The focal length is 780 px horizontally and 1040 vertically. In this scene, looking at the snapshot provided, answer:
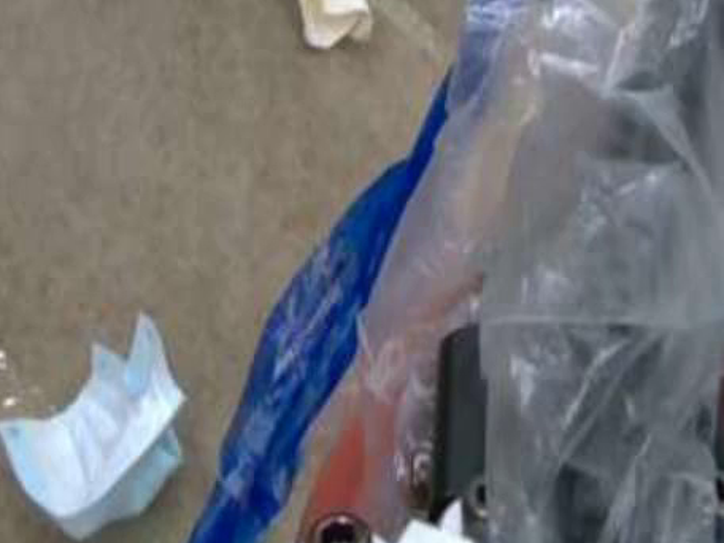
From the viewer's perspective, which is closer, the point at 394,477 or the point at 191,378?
the point at 394,477

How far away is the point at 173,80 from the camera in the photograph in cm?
72.8

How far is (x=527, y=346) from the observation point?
97 millimetres

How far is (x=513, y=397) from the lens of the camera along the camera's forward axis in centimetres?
9.6

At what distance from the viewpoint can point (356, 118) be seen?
0.77 m

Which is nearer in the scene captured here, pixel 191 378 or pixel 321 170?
pixel 191 378

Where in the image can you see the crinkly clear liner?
(672, 142)

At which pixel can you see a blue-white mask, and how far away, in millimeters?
(94, 440), 506 millimeters

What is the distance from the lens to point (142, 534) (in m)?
0.49

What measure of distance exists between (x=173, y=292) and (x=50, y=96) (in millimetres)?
180

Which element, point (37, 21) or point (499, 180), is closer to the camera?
point (499, 180)

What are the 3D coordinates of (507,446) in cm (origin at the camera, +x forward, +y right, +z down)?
(9.5, 1.8, 1.7)

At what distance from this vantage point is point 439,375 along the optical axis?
0.12m

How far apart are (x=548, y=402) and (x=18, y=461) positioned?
1.456 ft

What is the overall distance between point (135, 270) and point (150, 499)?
6.13 inches

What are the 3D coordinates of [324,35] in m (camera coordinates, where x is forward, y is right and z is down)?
(0.814, -0.034, -0.180)

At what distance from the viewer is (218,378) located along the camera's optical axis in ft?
1.87

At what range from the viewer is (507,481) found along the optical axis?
9.4 cm

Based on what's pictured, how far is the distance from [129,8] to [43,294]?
0.28 meters
